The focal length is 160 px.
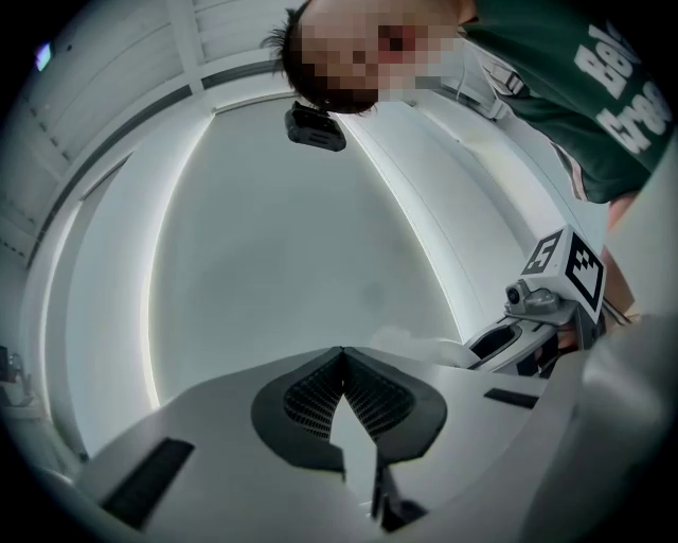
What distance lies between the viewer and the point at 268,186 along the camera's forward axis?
41.5 centimetres

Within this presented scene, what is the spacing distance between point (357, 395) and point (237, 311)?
30.7 centimetres

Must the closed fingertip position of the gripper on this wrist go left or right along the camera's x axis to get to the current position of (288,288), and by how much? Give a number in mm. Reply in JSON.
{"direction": "left", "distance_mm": 113}

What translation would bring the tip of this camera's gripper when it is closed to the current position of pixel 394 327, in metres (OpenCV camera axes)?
(0.106, 0.062, 0.200)

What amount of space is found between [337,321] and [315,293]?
0.073m

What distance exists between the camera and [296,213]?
38.3 centimetres

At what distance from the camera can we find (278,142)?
0.512m

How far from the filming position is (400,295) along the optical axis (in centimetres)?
33.2

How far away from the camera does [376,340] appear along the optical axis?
30.0 cm

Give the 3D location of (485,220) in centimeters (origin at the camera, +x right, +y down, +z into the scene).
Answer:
(28.4, -9.9, 23.9)

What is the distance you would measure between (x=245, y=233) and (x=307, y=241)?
6.33 inches

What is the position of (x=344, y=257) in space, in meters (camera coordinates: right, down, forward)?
(0.012, -0.031, 0.351)

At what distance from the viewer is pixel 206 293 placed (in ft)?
0.987

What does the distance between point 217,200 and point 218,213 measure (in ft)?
0.190

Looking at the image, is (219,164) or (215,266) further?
(219,164)

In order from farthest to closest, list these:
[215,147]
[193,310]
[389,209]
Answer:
[215,147], [389,209], [193,310]

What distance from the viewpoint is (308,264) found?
0.340 meters

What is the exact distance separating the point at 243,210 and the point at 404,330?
0.494 metres

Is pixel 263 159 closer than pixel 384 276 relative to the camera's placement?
No

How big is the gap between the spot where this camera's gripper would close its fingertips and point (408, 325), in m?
0.253

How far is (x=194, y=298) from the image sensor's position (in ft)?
0.963

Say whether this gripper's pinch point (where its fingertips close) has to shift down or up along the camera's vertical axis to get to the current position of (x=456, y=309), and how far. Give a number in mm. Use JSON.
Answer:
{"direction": "down", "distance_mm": 34}

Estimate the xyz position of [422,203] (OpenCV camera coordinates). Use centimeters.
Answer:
(20.6, -16.9, 35.5)

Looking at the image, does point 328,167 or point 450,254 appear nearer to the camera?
point 450,254

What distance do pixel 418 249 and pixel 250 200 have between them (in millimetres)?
469

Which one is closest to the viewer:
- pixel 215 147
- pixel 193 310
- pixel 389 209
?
pixel 193 310

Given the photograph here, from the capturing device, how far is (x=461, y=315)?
0.304 metres
